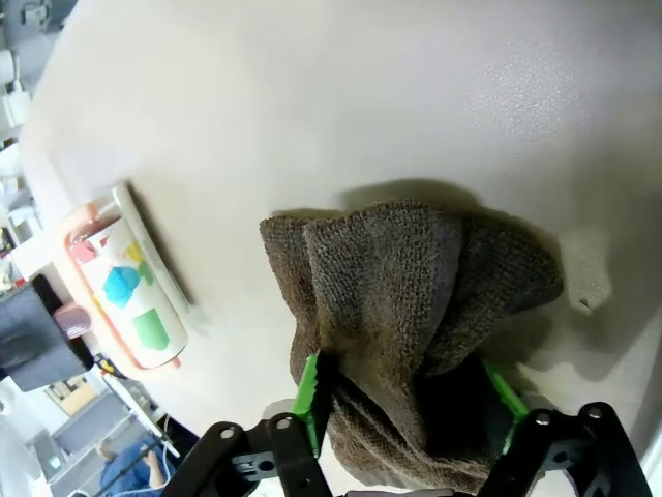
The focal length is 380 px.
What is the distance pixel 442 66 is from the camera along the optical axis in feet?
0.294

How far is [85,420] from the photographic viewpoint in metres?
3.869

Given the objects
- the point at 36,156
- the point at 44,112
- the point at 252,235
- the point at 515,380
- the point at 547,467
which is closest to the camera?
the point at 547,467

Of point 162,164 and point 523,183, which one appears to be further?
point 162,164

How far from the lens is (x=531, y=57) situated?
0.244ft

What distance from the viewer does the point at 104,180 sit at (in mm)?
258

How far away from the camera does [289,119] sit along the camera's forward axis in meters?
0.129

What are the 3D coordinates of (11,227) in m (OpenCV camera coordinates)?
(-1.451, -0.151, 1.312)

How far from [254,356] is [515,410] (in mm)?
192

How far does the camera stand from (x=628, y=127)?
6.7 centimetres

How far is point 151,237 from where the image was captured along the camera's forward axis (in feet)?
0.827

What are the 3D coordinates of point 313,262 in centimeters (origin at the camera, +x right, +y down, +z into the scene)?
(-0.4, 0.1, 12.6)

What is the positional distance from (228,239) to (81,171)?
0.204 meters

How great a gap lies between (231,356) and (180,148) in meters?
0.165

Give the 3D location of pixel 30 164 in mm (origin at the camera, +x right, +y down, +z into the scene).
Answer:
(-429, -139, 417)

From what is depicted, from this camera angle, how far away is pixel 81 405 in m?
2.320

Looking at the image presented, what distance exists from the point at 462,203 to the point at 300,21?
7.8cm

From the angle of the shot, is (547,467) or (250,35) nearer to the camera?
(547,467)

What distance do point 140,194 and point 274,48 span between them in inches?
6.22

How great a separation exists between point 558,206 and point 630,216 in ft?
0.072

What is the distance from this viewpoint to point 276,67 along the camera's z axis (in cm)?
12.0

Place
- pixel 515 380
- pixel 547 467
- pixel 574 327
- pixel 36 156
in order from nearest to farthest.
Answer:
pixel 547 467
pixel 574 327
pixel 515 380
pixel 36 156

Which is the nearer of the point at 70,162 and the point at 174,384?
the point at 70,162
